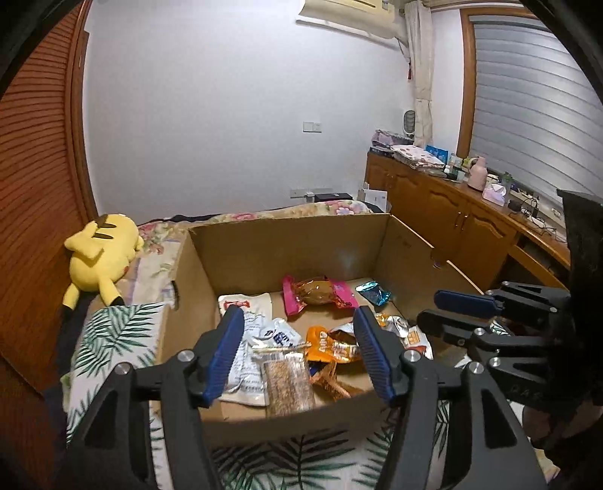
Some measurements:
<question>Tell me the distance from the camera to the nut bar near (288, 385).</question>
<answer>Roughly 0.7 ft</answer>
<question>Tell me the distance from the camera to pixel (268, 136).</question>
<answer>Roughly 5.6 ft</answer>
<question>Tell me the distance from the camera to the box near (286, 241).</question>
<answer>Roughly 1.1 ft</answer>
<question>Tell me the distance from the camera to pixel (230, 223).</question>
<answer>Roughly 0.9 ft</answer>
<question>Tell me the distance from the camera to pixel (163, 154).</question>
<answer>Roughly 4.8 ft</answer>
<question>Tell me the distance from the camera to pixel (131, 162).</question>
<answer>Roughly 4.6 ft</answer>
<question>How far do you reckon pixel (131, 162) is from the box near (286, 241)?</question>
<answer>Roughly 6.0 ft</answer>
